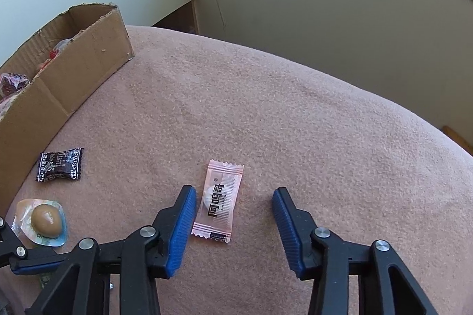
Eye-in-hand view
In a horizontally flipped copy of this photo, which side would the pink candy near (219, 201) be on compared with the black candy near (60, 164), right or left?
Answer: left
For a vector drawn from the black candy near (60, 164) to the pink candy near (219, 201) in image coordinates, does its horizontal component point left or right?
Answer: right
